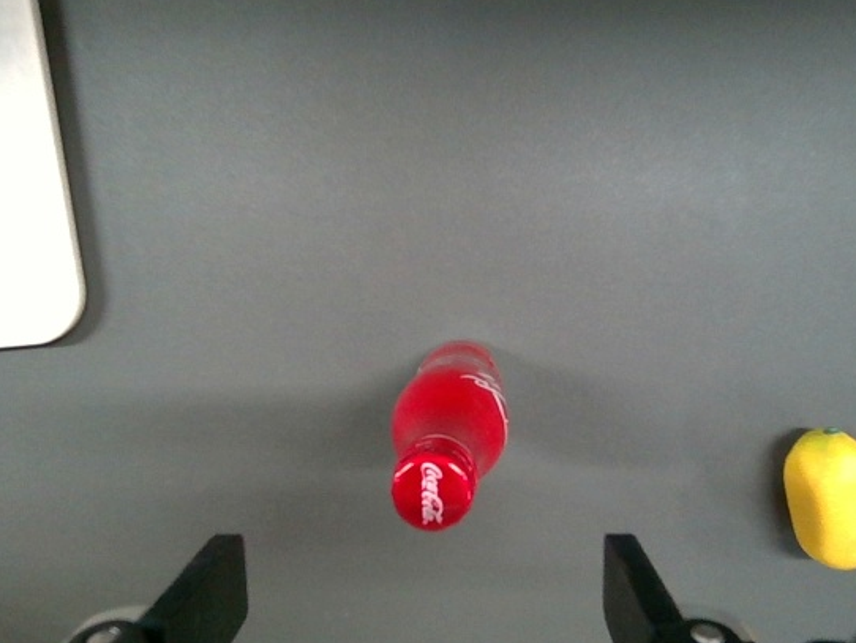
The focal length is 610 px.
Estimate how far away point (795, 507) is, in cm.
35.5
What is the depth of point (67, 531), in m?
0.404
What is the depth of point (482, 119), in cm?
35.8
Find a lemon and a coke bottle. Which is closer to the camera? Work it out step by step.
Lemon: pixel (836, 482), depth ~ 32.9 cm
Coke bottle: pixel (450, 414), depth ~ 23.6 cm
Comparison: 23.6 < 32.9
Closer: coke bottle
